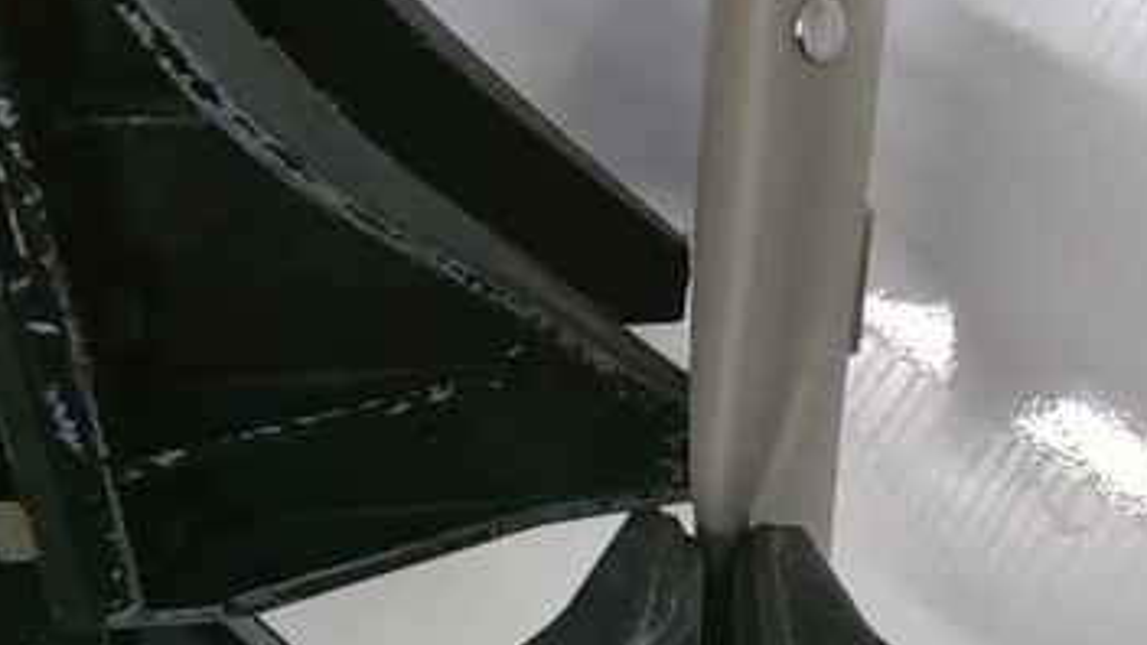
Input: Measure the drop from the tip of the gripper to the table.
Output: Roughly 0.122 m
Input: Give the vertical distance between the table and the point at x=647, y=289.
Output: Roughly 0.053 m
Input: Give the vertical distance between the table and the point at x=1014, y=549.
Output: Roughly 0.000 m
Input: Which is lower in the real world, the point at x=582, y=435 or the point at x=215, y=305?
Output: The point at x=582, y=435
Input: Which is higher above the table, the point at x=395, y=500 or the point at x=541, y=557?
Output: The point at x=395, y=500
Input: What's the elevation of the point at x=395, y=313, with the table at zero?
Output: Roughly 0.123 m
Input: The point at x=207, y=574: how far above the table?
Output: Roughly 0.136 m
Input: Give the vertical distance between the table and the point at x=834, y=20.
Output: Roughly 0.118 m
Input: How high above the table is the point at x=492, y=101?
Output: Roughly 0.075 m
